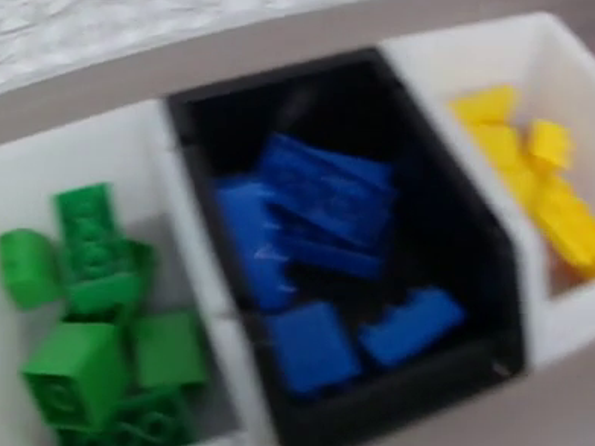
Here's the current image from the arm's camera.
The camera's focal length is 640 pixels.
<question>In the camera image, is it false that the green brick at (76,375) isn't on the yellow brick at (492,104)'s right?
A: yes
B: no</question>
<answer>B</answer>
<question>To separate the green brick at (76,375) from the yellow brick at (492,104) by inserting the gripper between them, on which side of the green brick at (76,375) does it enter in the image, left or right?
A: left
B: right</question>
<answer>B</answer>
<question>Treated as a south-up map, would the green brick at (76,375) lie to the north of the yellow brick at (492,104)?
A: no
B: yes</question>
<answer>B</answer>
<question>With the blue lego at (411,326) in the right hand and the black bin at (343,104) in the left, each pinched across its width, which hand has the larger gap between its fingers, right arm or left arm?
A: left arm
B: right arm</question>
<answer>A</answer>
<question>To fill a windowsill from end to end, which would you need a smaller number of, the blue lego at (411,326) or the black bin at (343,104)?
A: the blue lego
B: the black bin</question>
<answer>B</answer>
